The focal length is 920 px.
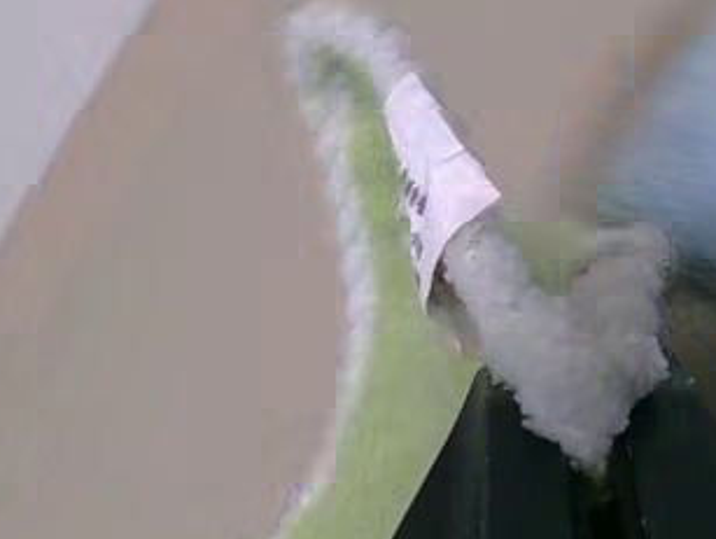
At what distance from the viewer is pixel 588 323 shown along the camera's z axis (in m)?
0.076

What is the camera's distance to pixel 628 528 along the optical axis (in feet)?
0.211

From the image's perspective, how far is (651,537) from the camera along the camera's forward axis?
0.206 feet

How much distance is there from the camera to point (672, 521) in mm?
64

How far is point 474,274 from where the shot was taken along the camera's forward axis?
82 millimetres

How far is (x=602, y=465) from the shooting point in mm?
69

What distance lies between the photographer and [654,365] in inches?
2.89

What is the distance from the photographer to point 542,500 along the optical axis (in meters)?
0.065

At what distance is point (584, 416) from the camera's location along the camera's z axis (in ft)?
0.229
